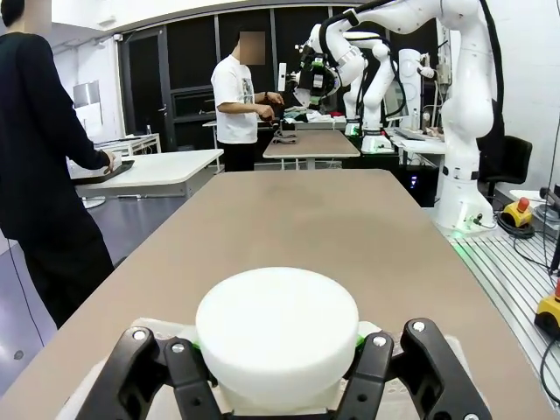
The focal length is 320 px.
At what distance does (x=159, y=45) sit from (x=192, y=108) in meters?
1.25

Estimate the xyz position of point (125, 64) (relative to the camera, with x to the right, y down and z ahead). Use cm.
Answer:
(-261.0, -258.6, 452.0)

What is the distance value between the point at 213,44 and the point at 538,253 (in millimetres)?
4918

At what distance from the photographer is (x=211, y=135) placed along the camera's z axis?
490.4 centimetres

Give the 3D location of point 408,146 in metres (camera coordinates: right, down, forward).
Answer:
(0.822, -0.443, 1.866)

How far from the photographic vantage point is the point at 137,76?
4594 mm

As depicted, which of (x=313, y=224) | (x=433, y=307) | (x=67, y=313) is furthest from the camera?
(x=67, y=313)

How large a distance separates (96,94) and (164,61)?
142.8 cm

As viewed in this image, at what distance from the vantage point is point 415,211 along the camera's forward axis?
67.0 cm

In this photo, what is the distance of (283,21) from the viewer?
4.05 metres

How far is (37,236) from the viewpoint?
33.43 inches

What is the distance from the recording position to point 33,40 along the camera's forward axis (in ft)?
2.02

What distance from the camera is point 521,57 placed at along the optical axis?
7.579 feet

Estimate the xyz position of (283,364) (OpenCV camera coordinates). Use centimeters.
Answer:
(0.1, 3.9, 7.8)

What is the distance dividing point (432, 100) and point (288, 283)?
5180mm

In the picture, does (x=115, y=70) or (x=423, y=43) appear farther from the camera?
(x=115, y=70)

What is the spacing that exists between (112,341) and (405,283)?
0.40m

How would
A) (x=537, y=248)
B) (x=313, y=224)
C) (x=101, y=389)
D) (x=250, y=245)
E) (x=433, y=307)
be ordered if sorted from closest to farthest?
1. (x=101, y=389)
2. (x=433, y=307)
3. (x=250, y=245)
4. (x=313, y=224)
5. (x=537, y=248)

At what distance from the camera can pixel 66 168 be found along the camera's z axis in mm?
917

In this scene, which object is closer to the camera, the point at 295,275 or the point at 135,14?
the point at 295,275

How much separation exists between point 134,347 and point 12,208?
3.458 ft

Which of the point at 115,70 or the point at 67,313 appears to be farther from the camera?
the point at 115,70

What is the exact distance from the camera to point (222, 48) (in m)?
4.36
